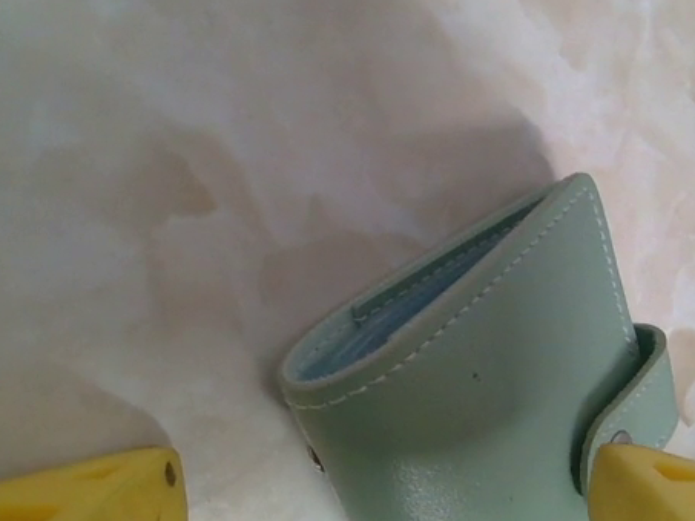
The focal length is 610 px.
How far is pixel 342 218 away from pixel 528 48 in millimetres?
56

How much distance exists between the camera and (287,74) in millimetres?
97

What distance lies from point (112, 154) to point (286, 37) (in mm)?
33

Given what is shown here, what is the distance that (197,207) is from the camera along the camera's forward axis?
0.092 meters

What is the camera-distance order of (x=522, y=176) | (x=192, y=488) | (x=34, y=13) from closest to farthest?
(x=34, y=13) → (x=192, y=488) → (x=522, y=176)

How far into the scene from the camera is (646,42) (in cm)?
14.4

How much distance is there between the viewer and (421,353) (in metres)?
0.090

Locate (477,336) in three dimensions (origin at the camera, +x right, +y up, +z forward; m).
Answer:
(0.021, -0.012, 0.095)

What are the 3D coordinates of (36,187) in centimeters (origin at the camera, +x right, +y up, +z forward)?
(-4.1, 1.0, 8.1)

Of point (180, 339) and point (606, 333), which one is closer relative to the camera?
point (180, 339)

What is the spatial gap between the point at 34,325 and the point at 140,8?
4.6 cm

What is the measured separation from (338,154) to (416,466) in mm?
53

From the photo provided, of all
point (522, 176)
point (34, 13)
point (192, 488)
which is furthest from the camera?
point (522, 176)

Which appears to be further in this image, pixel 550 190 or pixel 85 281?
pixel 550 190

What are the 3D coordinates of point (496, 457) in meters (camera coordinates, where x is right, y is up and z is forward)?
(0.025, -0.033, 0.100)

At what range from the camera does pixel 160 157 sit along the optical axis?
89 millimetres

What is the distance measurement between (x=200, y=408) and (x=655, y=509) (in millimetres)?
66

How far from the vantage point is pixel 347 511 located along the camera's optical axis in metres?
0.101

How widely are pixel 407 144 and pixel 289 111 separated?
24mm

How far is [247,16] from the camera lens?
92 millimetres

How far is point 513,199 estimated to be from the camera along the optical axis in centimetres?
12.7

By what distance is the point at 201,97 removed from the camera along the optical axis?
90 mm
